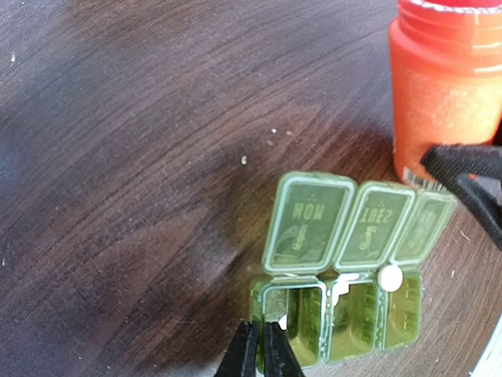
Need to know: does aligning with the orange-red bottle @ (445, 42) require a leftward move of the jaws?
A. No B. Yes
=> A. No
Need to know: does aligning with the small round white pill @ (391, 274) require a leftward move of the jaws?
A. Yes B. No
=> B. No
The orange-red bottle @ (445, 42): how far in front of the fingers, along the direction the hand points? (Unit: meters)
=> 0.008 meters.
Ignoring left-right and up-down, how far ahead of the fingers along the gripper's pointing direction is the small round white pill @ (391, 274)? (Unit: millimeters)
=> 18 millimeters.
